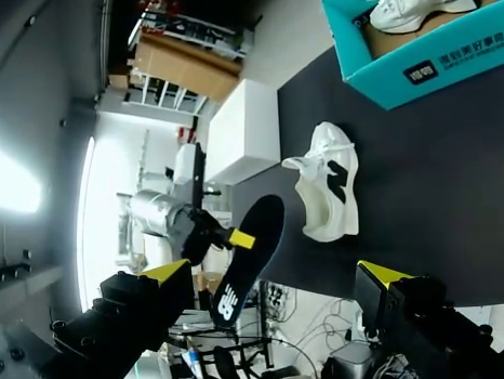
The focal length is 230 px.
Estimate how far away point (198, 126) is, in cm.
489.8
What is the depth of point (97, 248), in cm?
348.0
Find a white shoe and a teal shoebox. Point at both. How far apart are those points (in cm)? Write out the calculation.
White shoe: pixel (328, 167), depth ≈ 49.1 cm
Teal shoebox: pixel (395, 69), depth ≈ 31.1 cm
Gap across the image ≈ 17.6 cm
Depth gap = 49.1 − 31.1 = 18.0 cm
Total distance = √(gap across the image² + depth gap²) = √(17.6² + 18.0²) = 25.2 cm
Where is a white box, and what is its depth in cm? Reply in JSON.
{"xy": [243, 145], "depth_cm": 69.6}
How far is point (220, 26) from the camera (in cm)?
290.2
